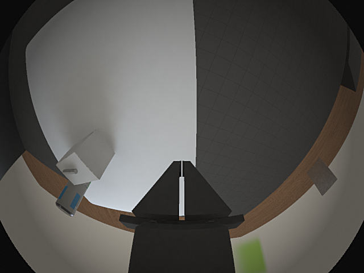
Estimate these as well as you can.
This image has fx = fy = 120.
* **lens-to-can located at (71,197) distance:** 17.1 centimeters
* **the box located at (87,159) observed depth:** 15.4 centimeters
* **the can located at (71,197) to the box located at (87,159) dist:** 13.6 centimeters
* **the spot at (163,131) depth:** 19.9 centimeters
